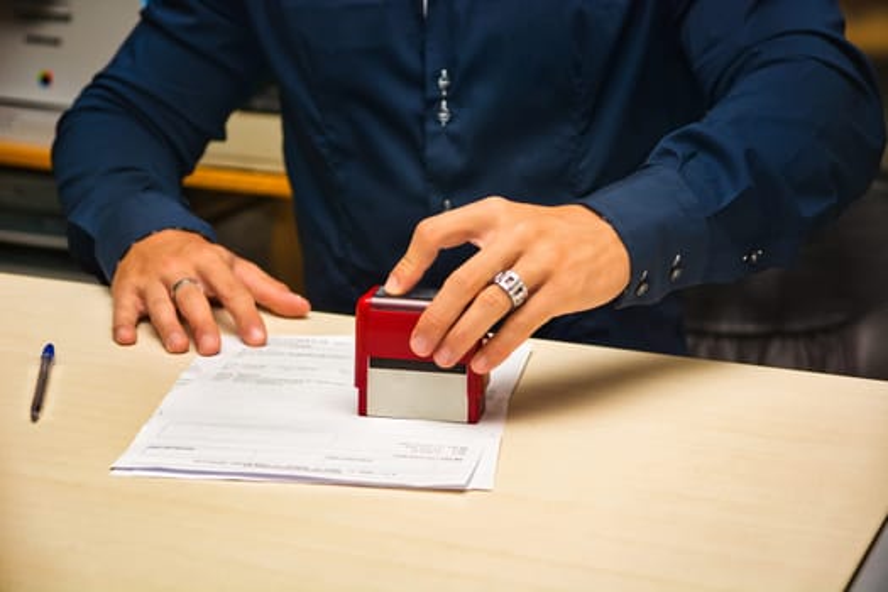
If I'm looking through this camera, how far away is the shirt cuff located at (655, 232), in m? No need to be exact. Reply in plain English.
1.19 m or so.
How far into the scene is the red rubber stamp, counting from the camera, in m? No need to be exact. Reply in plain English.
Roughly 1.13 m.
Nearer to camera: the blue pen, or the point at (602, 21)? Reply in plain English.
The blue pen is closest.
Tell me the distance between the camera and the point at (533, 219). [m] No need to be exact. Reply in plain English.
1.15 m.
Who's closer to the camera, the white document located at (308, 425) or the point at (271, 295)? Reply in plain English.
The white document located at (308, 425) is nearer the lens.
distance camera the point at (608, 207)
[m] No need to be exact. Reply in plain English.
About 1.19 m from the camera.
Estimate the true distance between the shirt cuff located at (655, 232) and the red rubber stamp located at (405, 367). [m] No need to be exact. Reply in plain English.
Roughly 0.19 m in a straight line.
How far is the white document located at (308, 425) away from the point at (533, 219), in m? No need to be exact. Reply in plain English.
roughly 0.19 m
